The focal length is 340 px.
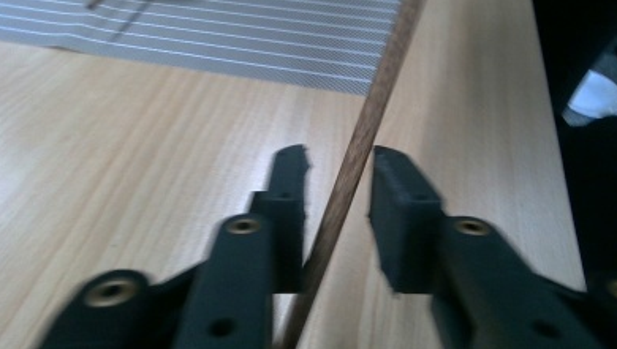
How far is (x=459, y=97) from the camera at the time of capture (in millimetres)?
199

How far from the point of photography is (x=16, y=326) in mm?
142

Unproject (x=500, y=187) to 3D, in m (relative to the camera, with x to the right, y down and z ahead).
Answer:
(0.095, 0.006, 0.166)

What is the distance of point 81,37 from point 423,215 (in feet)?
0.879

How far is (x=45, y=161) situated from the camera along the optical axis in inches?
7.30

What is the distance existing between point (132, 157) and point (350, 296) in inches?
5.29

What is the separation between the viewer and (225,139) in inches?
7.43

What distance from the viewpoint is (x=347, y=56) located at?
22.0 centimetres

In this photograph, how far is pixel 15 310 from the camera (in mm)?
145

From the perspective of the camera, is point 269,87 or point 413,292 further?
point 269,87

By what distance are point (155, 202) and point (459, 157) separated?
15.6 cm

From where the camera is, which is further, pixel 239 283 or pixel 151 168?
pixel 151 168

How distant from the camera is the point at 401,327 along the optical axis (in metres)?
0.136

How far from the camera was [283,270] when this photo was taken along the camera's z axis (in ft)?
0.284

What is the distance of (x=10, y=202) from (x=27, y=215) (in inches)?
0.55

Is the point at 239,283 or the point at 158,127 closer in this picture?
the point at 239,283

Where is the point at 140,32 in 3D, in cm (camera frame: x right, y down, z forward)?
(-11.8, -10.0, 24.2)
